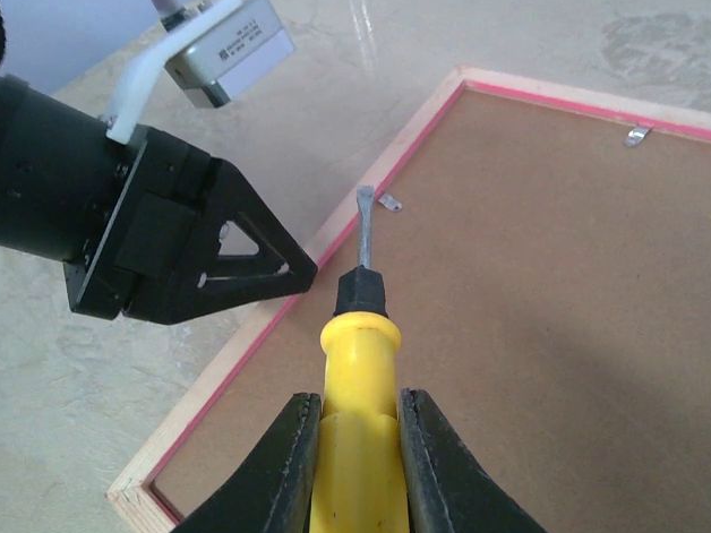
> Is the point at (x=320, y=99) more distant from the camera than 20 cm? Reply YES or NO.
YES
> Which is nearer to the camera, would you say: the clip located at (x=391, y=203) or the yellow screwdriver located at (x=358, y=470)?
the yellow screwdriver
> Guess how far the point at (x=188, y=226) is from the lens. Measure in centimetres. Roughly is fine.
roughly 16 cm
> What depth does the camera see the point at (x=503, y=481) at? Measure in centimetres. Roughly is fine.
roughly 18 cm
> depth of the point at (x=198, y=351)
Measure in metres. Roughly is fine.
roughly 0.26 m
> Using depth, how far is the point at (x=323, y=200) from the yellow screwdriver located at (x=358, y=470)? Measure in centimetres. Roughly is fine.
roughly 24 cm
